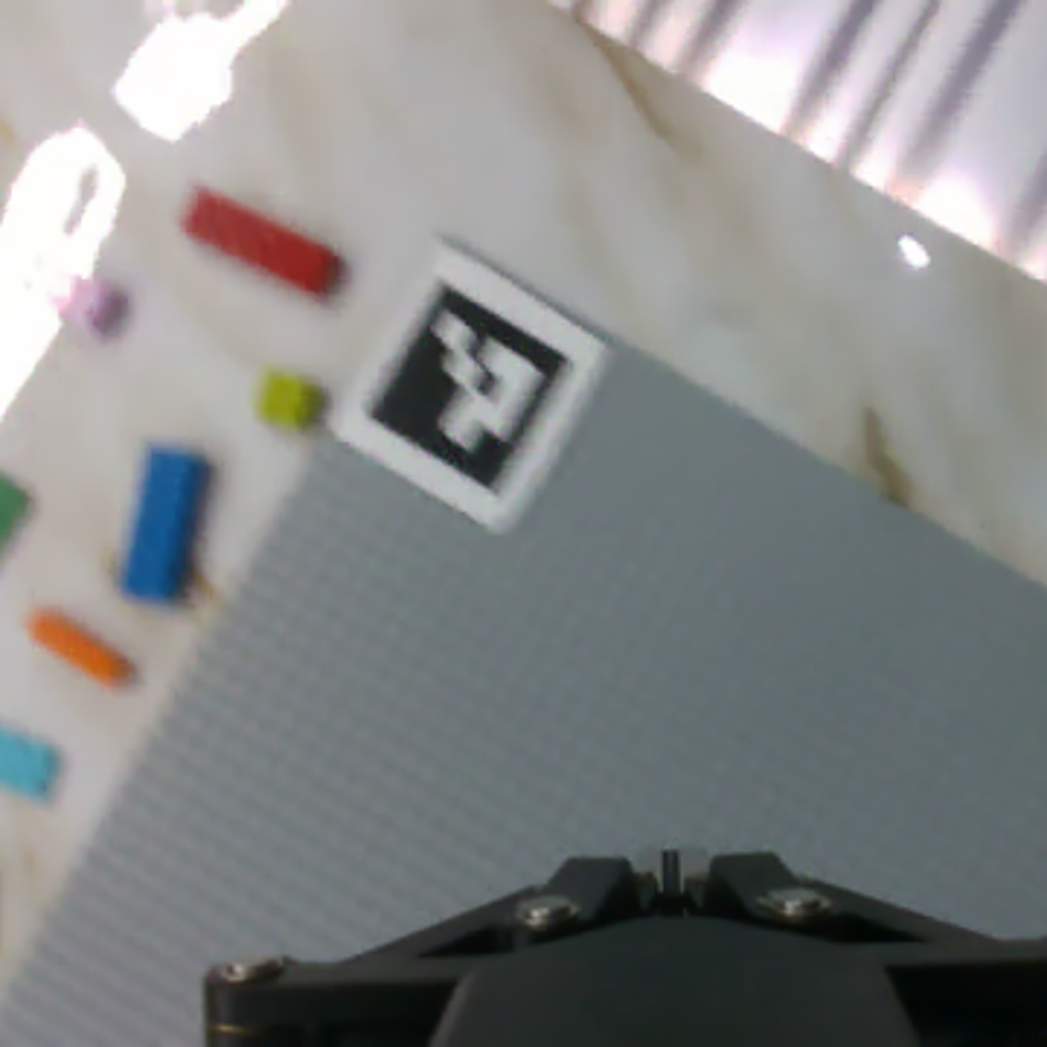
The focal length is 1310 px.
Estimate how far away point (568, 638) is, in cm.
42.2
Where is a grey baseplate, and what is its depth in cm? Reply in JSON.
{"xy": [728, 667], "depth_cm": 42.1}
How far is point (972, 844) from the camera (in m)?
0.417
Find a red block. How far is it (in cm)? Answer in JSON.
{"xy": [237, 231], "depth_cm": 42.5}
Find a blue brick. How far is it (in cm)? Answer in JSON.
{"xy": [173, 492], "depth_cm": 42.0}
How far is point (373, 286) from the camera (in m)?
0.431
